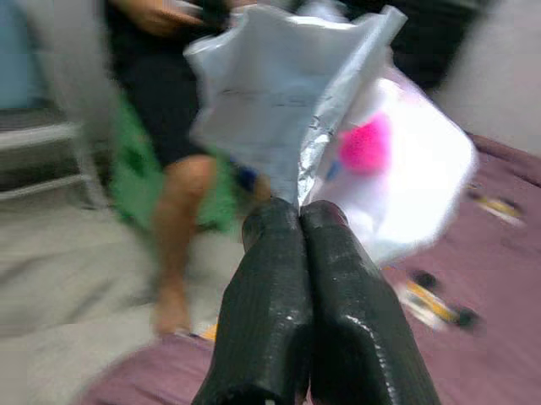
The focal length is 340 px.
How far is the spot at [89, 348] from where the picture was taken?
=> approx. 0.88 m
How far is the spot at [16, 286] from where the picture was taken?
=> approx. 0.98 m
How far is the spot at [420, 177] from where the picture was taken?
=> approx. 0.12 m
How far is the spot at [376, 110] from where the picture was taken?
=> approx. 0.13 m
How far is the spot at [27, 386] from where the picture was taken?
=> approx. 0.81 m
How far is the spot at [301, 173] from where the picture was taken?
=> approx. 0.11 m
